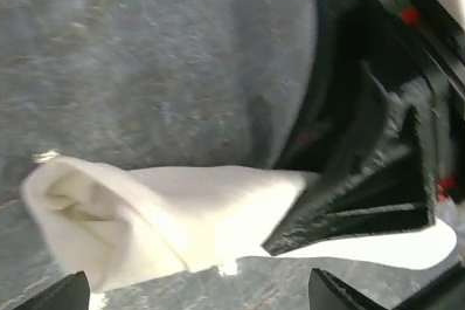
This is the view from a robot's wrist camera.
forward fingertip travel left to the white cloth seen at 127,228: 0.026 metres
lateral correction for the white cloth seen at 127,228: Left
